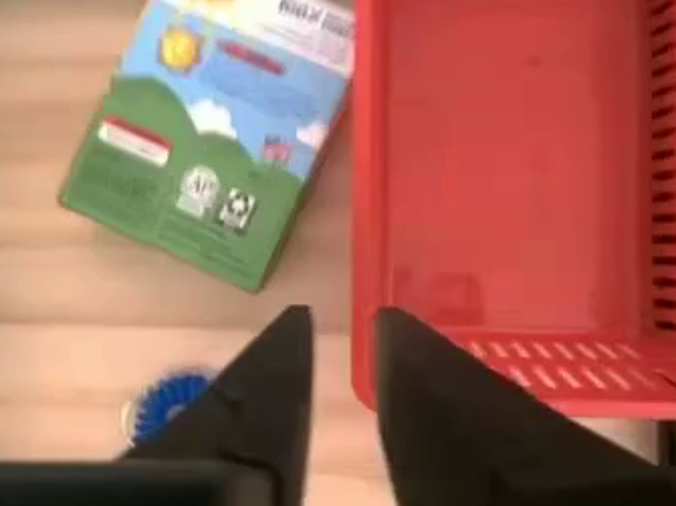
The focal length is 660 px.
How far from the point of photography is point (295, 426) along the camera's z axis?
0.07 metres

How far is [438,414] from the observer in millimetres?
74

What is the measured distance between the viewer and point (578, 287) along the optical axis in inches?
8.65

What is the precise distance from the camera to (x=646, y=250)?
21.7cm

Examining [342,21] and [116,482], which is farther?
[342,21]

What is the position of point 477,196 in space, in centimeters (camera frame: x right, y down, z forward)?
(4.5, -1.9, 21.9)

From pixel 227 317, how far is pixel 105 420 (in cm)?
5.8

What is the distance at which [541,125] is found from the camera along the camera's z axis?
21.9cm

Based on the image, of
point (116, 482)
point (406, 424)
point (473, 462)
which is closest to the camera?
point (116, 482)

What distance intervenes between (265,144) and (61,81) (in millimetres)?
88

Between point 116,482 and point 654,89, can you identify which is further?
point 654,89

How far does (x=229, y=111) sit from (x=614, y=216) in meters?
0.13

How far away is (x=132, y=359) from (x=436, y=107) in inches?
5.45

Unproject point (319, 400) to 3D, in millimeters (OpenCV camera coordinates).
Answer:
(-7, 52, 234)

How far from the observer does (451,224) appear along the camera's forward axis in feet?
0.72

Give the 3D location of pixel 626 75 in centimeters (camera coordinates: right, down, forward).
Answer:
(9.4, -5.9, 21.9)

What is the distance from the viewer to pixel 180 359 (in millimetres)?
233

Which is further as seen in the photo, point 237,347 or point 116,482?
point 237,347

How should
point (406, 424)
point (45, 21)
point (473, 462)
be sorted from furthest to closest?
point (45, 21) → point (406, 424) → point (473, 462)

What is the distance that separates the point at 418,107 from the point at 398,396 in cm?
14.7

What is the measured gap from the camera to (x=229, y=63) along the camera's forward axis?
8.13 inches

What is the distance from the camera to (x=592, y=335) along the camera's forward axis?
0.22 meters

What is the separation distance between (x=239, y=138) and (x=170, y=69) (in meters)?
0.03
